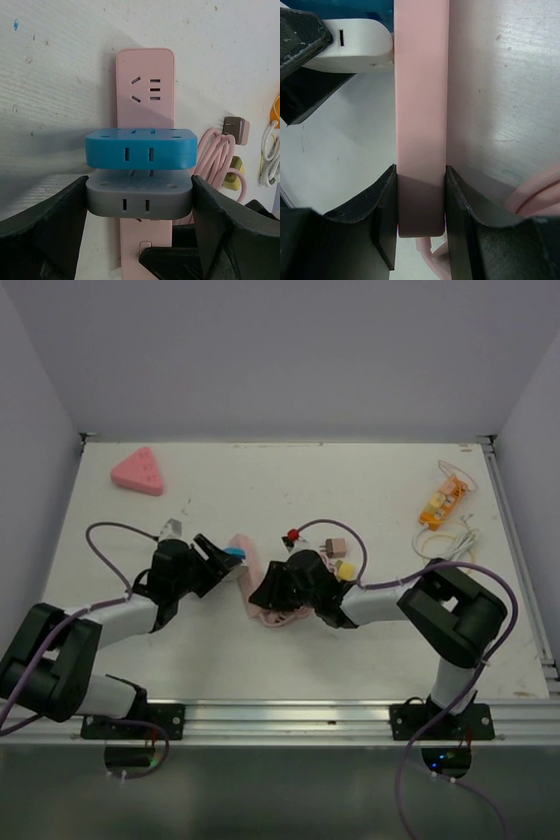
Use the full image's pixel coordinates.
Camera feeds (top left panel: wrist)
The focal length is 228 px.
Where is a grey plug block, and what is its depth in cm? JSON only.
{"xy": [138, 197], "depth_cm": 12.0}
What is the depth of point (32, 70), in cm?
13.8
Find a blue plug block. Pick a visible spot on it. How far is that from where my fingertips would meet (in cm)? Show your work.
Where the fingertips would meet: at (141, 179), depth ~ 14.8 cm
Blue plug block: at (140, 149), depth ~ 11.9 cm
Forward = object depth - fingertip depth = 11.9 - 14.8 = -2.9 cm
Right of the fingertips ~ 0.1 cm
Down from the fingertips ~ -2.0 cm
Straight-line distance = sqrt(forward**2 + right**2 + down**2) = sqrt((-2.9)**2 + 0.1**2 + (-2.0)**2) = 3.5 cm
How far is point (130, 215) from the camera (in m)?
0.123
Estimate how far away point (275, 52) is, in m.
0.497
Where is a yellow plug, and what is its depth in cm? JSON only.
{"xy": [234, 175], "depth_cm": 33.5}
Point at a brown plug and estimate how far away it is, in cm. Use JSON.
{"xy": [236, 128], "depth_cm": 33.5}
